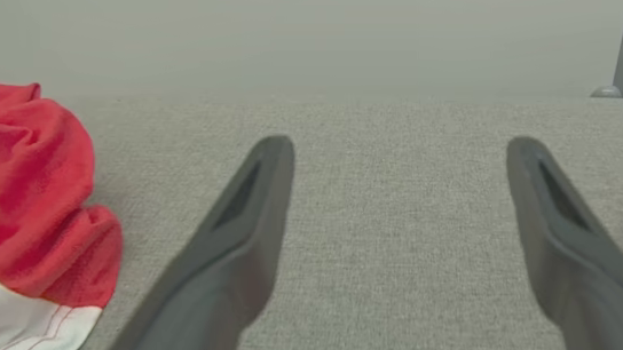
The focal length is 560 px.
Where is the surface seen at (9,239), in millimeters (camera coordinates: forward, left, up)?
(268, 127, -27)

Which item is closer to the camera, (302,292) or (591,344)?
(591,344)

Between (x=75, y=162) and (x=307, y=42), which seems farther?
(x=307, y=42)

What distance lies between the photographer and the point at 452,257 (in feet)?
0.86

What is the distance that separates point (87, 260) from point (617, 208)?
25.5 centimetres

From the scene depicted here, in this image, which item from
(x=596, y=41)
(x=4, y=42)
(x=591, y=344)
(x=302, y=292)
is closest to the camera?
(x=591, y=344)

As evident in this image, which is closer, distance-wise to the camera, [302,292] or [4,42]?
[302,292]

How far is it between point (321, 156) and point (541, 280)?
10.78 inches

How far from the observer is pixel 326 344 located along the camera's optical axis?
0.23m

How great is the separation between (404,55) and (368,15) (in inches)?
2.77

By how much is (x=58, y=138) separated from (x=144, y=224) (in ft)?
0.19

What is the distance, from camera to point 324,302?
0.25 m

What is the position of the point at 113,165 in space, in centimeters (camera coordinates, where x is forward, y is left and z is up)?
(37.1, 11.8, 0.7)

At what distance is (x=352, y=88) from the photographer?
0.75 metres

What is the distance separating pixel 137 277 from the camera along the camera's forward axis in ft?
0.92

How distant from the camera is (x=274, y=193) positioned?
3.66 inches

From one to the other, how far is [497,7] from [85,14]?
530 millimetres

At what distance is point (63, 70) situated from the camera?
0.83 m

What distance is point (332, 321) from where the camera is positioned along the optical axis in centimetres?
24.1

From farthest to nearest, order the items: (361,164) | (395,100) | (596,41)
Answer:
(596,41)
(395,100)
(361,164)

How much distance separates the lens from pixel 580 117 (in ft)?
1.20

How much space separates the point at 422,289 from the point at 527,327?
0.155 feet

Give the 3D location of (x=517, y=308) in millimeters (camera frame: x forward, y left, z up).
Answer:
(232, -86, -57)
